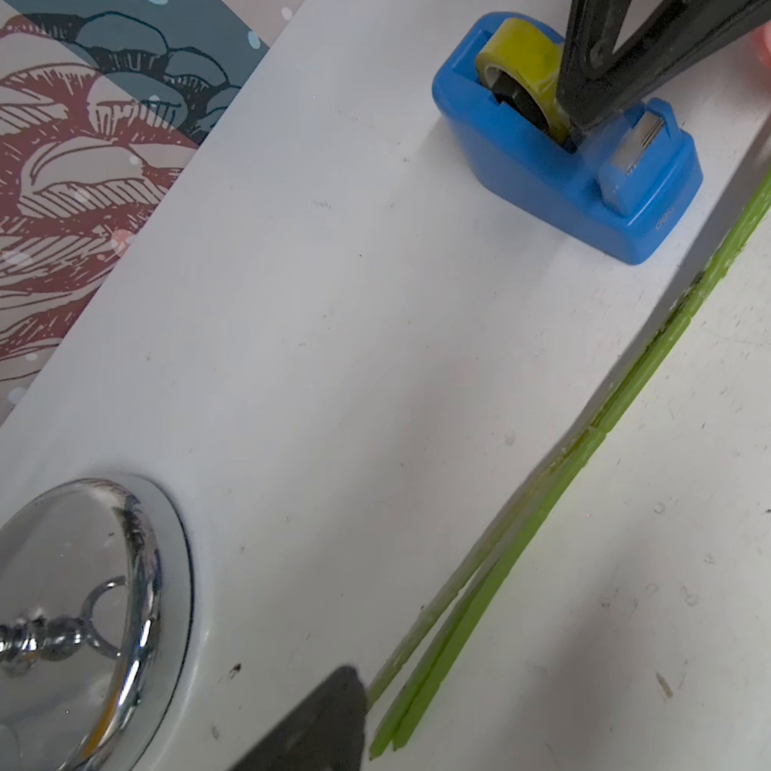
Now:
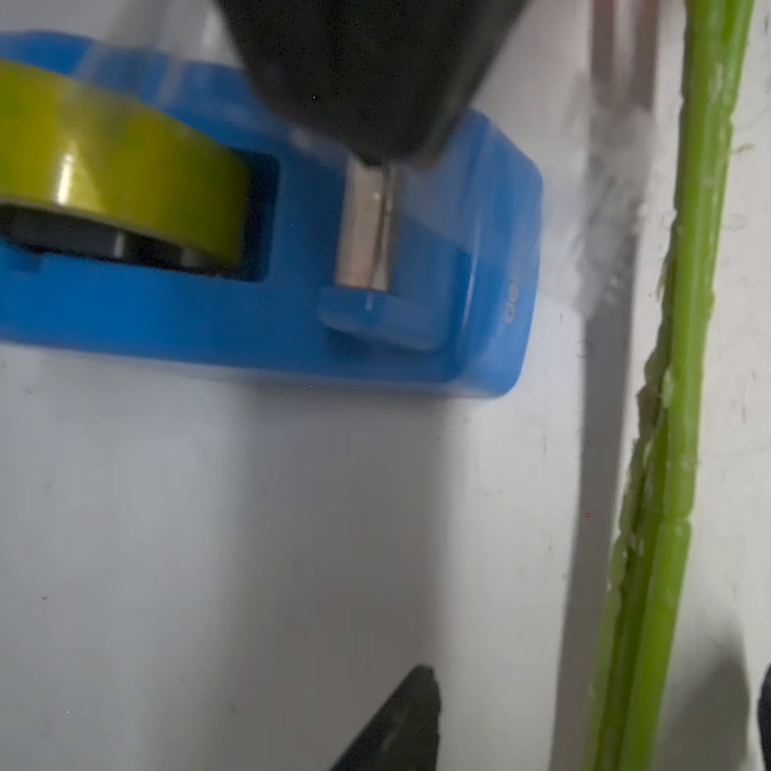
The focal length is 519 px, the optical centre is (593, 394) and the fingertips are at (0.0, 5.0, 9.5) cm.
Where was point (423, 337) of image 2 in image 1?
[624, 207]
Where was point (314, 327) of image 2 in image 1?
[589, 179]
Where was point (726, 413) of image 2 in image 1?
[729, 319]
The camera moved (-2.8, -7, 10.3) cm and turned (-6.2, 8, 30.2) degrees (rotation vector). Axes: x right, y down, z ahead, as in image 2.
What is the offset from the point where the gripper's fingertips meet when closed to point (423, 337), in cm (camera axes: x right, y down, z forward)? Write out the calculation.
In image 1: (624, 207)
Lens distortion: small, but non-square pixels can throw off triangulation
Depth by eye: about 8.9 cm
Right of the camera = (x - centre x) * depth / focal length = (423 - 593) * 8.9 / 519 = -2.9 cm
Down from the camera = (y - centre y) * depth / focal length = (337 - 394) * 8.9 / 519 = -1.0 cm
Offset = (right, down, depth) - fingertips = (-2.9, -1.0, 8.9) - (0.0, 5.0, 9.5) = (-2.9, -6.0, -0.6) cm
Is that point where the fingertips would close? no
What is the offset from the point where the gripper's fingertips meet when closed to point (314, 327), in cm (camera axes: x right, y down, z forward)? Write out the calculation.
In image 1: (589, 179)
Lens distortion: small, but non-square pixels can throw off triangulation
Depth by eye: about 9.6 cm
Right of the camera = (x - centre x) * depth / focal length = (314 - 593) * 9.6 / 519 = -5.2 cm
Down from the camera = (y - centre y) * depth / focal length = (327 - 394) * 9.6 / 519 = -1.2 cm
Offset = (right, down, depth) - fingertips = (-5.2, -1.2, 9.6) - (0.0, 5.0, 9.5) = (-5.2, -6.2, 0.1) cm
Is that point where the fingertips would close? no
